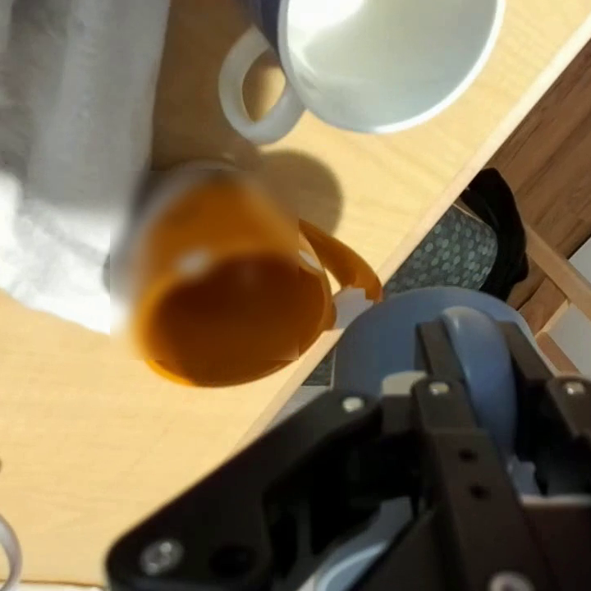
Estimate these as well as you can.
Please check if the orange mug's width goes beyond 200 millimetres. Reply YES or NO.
NO

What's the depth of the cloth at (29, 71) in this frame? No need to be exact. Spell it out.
two hundred twenty-six millimetres

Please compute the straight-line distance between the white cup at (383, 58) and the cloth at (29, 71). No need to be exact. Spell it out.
one hundred thirty-five millimetres

